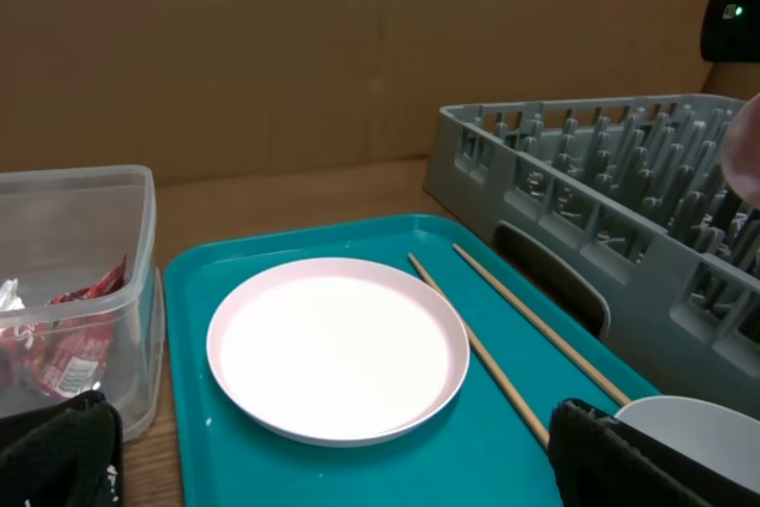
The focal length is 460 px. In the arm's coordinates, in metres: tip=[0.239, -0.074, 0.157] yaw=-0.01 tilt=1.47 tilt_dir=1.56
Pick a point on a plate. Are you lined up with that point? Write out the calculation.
Plate: pixel (339, 347)
Going straight down, the gripper lands: below the picture
Offset right in the picture: about 0.013 m
Offset up in the picture: about 0.192 m
Picture right, in the arm's axes = (cos(yaw), sin(yaw)) = (cos(-0.01), sin(-0.01)) = (1.000, -0.010)
Picture up, in the arm's axes = (-sin(yaw), cos(yaw)) = (0.010, 1.000)
Move = offset right * picture right + offset up * picture up = 0.013 * (1.000, -0.010) + 0.192 * (0.010, 1.000) = (0.015, 0.192) m
Goal = tip + move = (0.239, -0.074) + (0.015, 0.192) = (0.254, 0.118) m
Length of the move = sqrt(0.015^2 + 0.192^2) = 0.193 m
Lined up (within 0.02 m)? 0.193 >= 0.02, so no
